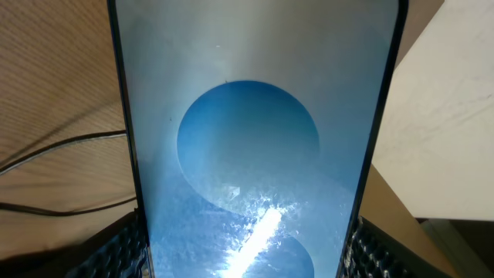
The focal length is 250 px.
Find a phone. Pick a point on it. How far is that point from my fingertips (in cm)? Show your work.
Where the fingertips would meet: pixel (246, 228), depth ≈ 9.5 cm
Phone: pixel (255, 76), depth ≈ 7.0 cm
Ahead = object depth − fingertip depth = 7.0 − 9.5 = -2.5 cm
Right of the fingertips ≈ 0.3 cm
Down from the fingertips ≈ -5.1 cm
Straight-line distance = √(ahead² + right² + down²) = √((-2.5)² + 0.3² + (-5.1)²) = 5.7 cm
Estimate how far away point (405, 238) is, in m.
0.82
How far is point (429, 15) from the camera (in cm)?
37.5
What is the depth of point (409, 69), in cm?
50.2
